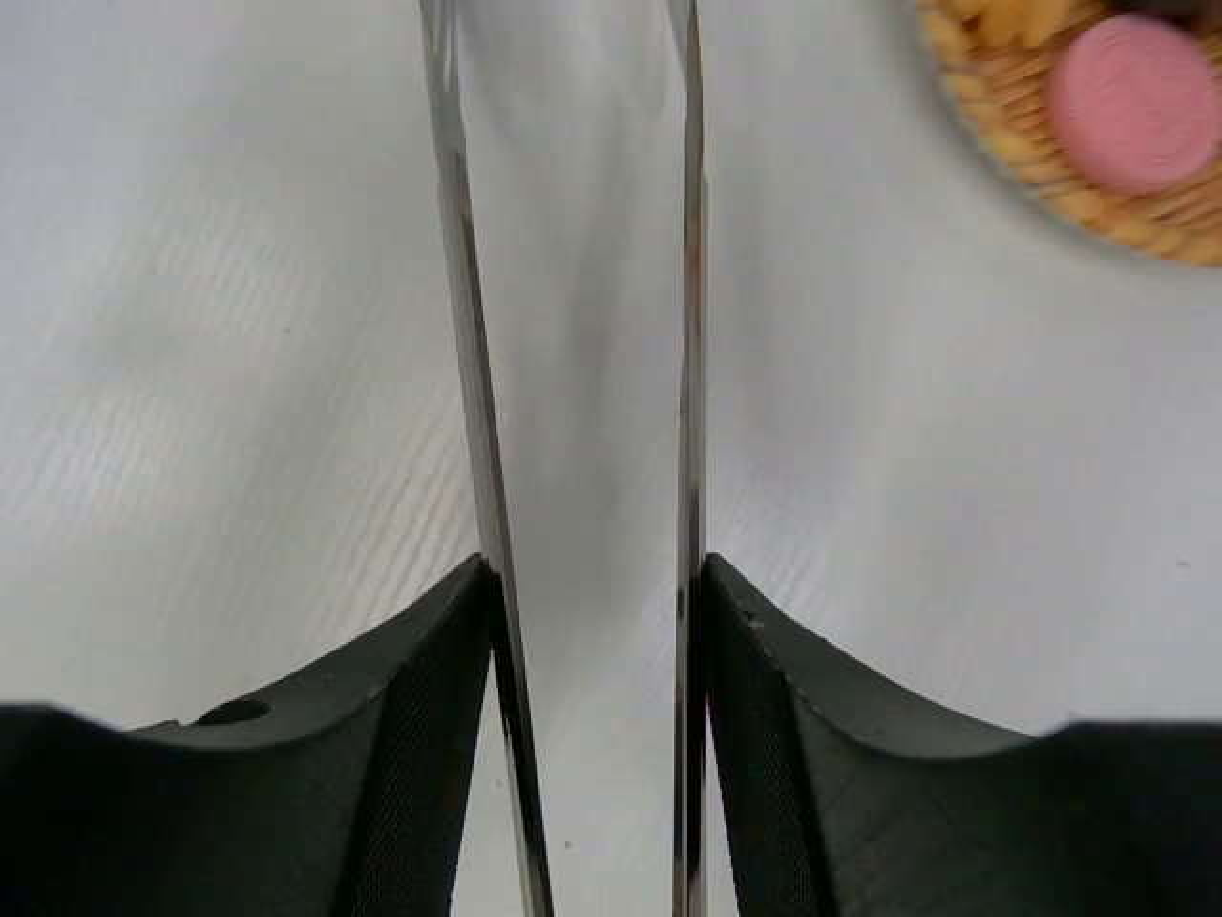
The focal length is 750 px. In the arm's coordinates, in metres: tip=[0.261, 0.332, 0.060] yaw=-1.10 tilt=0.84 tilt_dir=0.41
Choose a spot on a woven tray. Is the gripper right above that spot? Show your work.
Woven tray: pixel (995, 86)
Where the gripper would land: (582, 532)
Gap right in the picture ≈ 0.100 m
Gap up in the picture ≈ 0.112 m
Picture right, in the arm's axes = (cos(yaw), sin(yaw)) = (cos(-1.10), sin(-1.10)) = (0.454, -0.891)
Picture up, in the arm's axes = (-sin(yaw), cos(yaw)) = (0.891, 0.454)
Move = gap right × picture right + gap up × picture up = 0.100 × (0.454, -0.891) + 0.112 × (0.891, 0.454) = (0.145, -0.038) m
Target = tip + move = (0.261, 0.332) + (0.145, -0.038) = (0.406, 0.294) m
Length of the move = √(0.145² + (-0.038)²) = 0.150 m
Lined up (within 0.02 m)? 0.150 ≥ 0.02, so no
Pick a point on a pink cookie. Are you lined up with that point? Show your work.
Pink cookie: pixel (1135, 106)
Where the gripper would land: (582, 532)
Gap right in the picture ≈ 0.132 m
Gap up in the picture ≈ 0.107 m
Picture right, in the arm's axes = (cos(yaw), sin(yaw)) = (cos(-1.10), sin(-1.10)) = (0.454, -0.891)
Picture up, in the arm's axes = (-sin(yaw), cos(yaw)) = (0.891, 0.454)
Move = gap right × picture right + gap up × picture up = 0.132 × (0.454, -0.891) + 0.107 × (0.891, 0.454) = (0.155, -0.069) m
Target = tip + move = (0.261, 0.332) + (0.155, -0.069) = (0.416, 0.263) m
Length of the move = √(0.155² + (-0.069)²) = 0.170 m
Lined up (within 0.02 m)? 0.170 ≥ 0.02, so no
